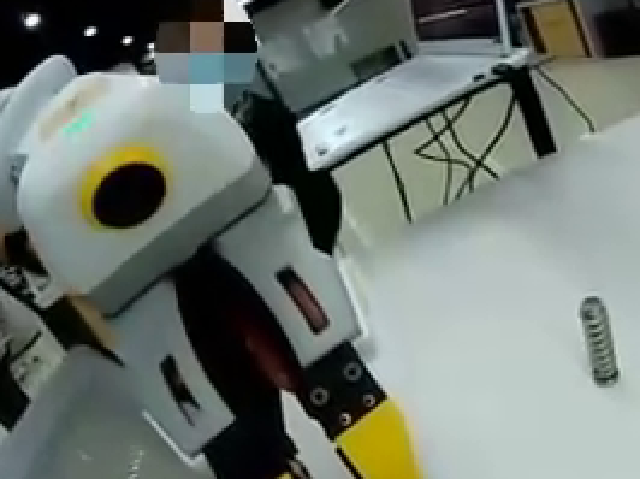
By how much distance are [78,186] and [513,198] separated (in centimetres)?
50.2

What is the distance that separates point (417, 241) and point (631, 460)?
375mm

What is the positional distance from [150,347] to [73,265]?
39 millimetres

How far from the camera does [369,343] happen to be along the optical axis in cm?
42.5

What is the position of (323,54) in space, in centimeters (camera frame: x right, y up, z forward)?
(-1.1, 210.3, 549.1)

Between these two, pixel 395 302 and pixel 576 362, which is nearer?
pixel 576 362

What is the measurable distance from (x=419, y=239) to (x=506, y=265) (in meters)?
0.147

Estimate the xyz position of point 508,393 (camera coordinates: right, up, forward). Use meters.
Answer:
(0.119, -0.095, 0.295)

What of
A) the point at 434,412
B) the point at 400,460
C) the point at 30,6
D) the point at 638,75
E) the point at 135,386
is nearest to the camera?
the point at 400,460

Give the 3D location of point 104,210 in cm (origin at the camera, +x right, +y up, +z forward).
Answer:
(-6.0, 1.0, 13.3)

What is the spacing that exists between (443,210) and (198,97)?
501mm

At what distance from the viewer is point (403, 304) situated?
456 mm

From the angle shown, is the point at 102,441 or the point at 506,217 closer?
the point at 102,441

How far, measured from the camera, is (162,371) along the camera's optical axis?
0.519 feet

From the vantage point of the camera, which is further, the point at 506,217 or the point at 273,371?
the point at 506,217

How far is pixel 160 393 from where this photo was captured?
0.155m

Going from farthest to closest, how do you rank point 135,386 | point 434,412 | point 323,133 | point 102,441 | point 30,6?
point 30,6
point 323,133
point 434,412
point 102,441
point 135,386

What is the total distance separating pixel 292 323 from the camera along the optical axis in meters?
0.156

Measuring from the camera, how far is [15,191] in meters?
0.144

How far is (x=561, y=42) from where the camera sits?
14.702 feet

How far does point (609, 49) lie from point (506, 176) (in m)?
4.668

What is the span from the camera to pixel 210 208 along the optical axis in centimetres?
16.0

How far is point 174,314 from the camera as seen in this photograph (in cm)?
16.6
